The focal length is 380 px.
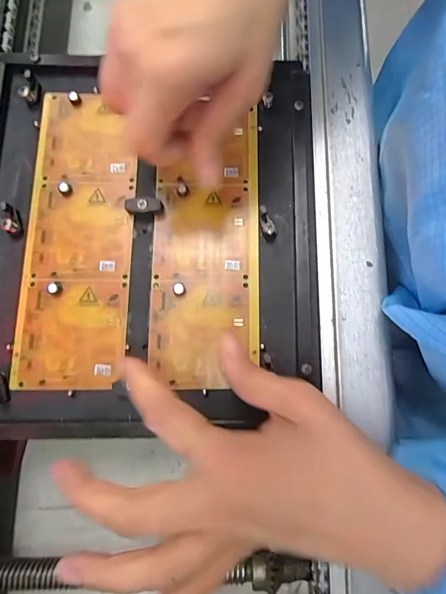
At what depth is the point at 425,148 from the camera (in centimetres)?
18.1

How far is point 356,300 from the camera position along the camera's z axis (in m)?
0.254

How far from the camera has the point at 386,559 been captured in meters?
0.175

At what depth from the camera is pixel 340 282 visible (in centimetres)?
25.8

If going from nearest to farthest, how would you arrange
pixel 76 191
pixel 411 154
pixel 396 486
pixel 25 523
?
pixel 396 486, pixel 411 154, pixel 76 191, pixel 25 523

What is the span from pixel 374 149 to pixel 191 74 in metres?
0.161

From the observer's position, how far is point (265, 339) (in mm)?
260

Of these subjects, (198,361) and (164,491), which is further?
(198,361)

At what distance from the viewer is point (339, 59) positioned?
276 mm

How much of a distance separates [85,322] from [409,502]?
0.697ft

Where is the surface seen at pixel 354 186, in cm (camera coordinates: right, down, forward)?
(9.5, -8.0, 26.6)

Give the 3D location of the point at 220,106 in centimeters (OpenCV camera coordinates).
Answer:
(-0.1, -10.0, 19.7)

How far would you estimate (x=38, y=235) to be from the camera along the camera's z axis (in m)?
0.275

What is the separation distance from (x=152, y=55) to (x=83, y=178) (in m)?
0.131

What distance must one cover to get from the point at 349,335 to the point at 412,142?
12.4 cm

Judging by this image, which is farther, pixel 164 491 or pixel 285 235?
pixel 285 235

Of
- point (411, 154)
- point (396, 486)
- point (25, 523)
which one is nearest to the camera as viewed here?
point (396, 486)

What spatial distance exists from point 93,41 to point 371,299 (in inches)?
16.36

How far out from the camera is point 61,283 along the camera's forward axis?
0.887 ft

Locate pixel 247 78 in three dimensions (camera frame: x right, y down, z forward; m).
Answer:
(0.013, -0.111, 0.188)

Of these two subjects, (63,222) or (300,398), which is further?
(63,222)

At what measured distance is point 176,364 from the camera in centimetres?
26.1

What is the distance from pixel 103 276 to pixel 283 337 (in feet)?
0.423
